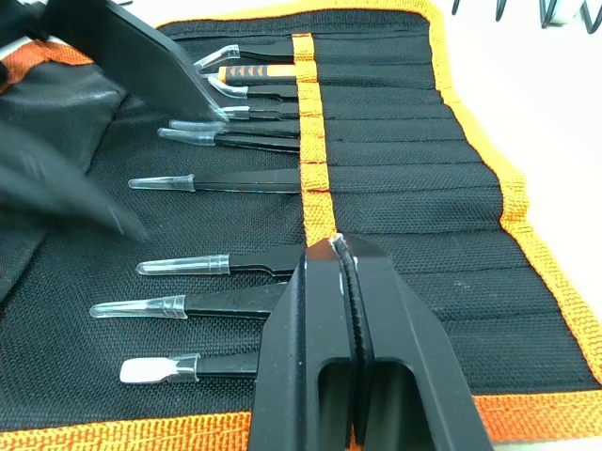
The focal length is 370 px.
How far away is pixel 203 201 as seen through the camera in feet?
0.453

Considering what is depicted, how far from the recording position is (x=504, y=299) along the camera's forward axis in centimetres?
10.8

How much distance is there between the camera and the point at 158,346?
104 mm

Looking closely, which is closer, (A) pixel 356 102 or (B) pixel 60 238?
(B) pixel 60 238

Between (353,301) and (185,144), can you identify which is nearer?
(353,301)

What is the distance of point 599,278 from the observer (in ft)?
0.383

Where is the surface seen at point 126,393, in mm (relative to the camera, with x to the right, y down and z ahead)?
(-46, 45, 96)

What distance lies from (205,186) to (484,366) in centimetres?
10.9

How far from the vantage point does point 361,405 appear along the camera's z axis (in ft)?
0.200

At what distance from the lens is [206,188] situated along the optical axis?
141 millimetres

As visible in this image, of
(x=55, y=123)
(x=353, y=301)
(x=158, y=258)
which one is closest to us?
(x=353, y=301)

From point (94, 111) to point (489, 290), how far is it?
0.173 meters

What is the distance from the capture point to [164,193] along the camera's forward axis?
5.56 inches

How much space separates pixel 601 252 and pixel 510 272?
0.040 meters

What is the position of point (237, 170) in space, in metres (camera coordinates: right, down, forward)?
(-0.025, -0.021, 0.148)

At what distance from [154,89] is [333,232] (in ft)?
0.333

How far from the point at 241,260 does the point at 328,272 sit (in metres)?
0.052

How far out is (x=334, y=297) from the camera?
6.8 centimetres

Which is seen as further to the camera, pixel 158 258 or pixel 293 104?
pixel 293 104

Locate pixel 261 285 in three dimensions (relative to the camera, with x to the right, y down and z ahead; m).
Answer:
(-0.012, 0.019, 0.115)

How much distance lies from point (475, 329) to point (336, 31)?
0.591 ft

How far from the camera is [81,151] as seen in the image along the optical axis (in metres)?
0.151

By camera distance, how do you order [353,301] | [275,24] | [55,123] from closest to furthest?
[353,301]
[55,123]
[275,24]
